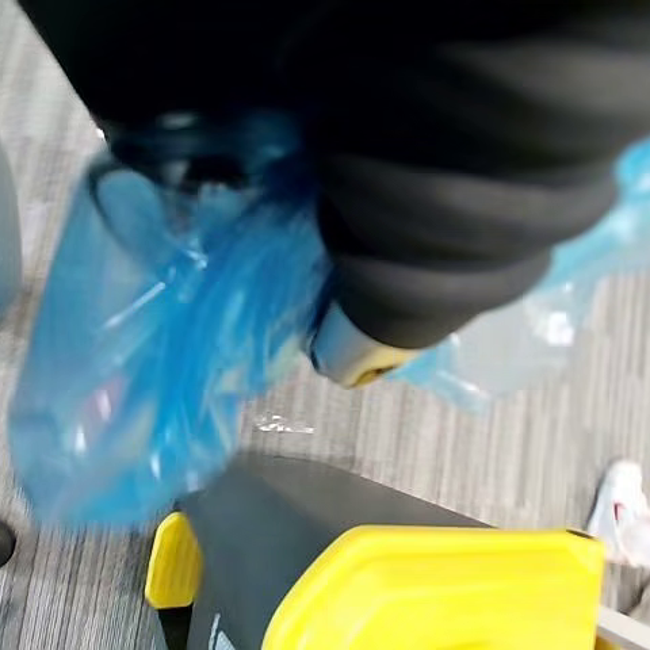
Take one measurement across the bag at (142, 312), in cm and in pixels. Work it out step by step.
Physical size ≈ 5.7 cm
Opposite edges: (47, 284), (284, 354)
Apparent size = sqrt((284 - 47)^2 + (354 - 284)^2) = 247 px
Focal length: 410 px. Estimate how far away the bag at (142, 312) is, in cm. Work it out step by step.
Depth = focal length * physical size / apparent size = 410 * 5.7 / 247 = 9.5 cm
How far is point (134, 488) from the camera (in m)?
0.112
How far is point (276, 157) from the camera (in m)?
0.080
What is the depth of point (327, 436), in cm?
72.8
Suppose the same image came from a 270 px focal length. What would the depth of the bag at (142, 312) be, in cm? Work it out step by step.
Depth = focal length * physical size / apparent size = 270 * 5.7 / 247 = 6.2 cm
